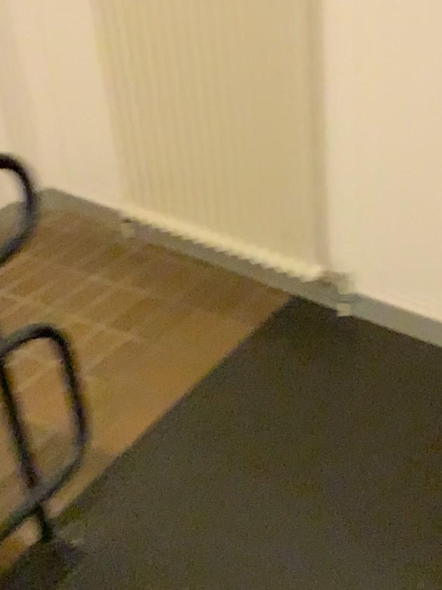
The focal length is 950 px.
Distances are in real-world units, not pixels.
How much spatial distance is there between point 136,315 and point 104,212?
64 centimetres

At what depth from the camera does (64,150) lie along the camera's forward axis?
3.30 meters

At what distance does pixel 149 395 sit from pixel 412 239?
795 mm

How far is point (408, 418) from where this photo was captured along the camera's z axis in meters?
2.30

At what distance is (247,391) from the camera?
8.05 feet

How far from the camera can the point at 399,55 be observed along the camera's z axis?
7.23ft

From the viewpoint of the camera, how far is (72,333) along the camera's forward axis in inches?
107

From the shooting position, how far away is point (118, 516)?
2.11 metres

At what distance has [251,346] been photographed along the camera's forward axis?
2.61m

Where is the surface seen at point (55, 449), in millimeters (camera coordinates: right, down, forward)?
(-405, 378, 2309)

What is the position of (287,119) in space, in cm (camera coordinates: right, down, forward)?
(17, -45, 243)

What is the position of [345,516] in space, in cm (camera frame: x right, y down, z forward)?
(27, 48, 204)

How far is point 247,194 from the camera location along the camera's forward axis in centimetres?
265

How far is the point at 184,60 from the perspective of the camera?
8.42 ft
